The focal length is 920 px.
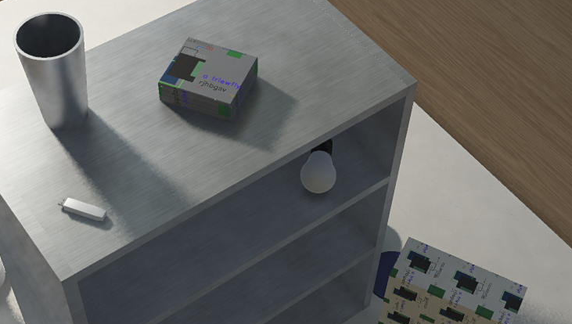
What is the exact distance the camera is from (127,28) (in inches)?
69.22

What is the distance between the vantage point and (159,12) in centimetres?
178.9

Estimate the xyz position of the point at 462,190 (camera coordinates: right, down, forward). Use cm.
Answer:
(29.6, 4.8, 154.4)

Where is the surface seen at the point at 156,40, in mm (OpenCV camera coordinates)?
(-146, -138, 1043)

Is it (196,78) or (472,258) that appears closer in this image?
(196,78)

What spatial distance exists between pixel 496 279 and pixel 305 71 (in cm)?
38.6

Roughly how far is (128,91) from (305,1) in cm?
24.4

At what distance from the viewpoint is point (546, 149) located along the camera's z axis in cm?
271.0

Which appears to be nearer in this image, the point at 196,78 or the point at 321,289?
the point at 196,78

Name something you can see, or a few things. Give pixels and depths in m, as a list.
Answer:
- plug [83, 209]: 0.884 m
- box [208, 79]: 0.968 m
- cup [55, 73]: 0.878 m
- bulb [319, 169]: 1.084 m

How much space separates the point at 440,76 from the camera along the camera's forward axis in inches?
113.42

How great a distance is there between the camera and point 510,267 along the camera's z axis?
1453 mm

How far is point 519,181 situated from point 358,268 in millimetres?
1415

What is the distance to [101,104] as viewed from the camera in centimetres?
97.9

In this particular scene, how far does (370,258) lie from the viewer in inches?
50.75

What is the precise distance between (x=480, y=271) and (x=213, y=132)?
433 millimetres

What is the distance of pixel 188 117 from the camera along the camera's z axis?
972mm
